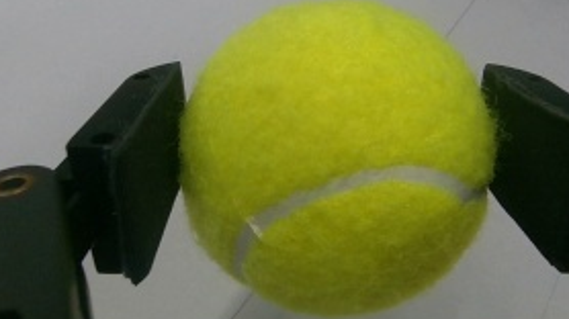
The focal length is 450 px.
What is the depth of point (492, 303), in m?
0.164
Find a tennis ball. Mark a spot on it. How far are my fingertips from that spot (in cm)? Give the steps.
Where the fingertips would meet: at (322, 113), depth ≈ 10.8 cm
Tennis ball: at (336, 142), depth ≈ 7.8 cm
Ahead = object depth − fingertip depth = 7.8 − 10.8 = -3.0 cm
Right of the fingertips ≈ 0.1 cm
Down from the fingertips ≈ 0.6 cm
Total distance = √(ahead² + right² + down²) = √((-3.0)² + 0.1² + 0.6²) = 3.1 cm
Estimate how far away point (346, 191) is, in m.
0.078
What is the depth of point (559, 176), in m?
0.082
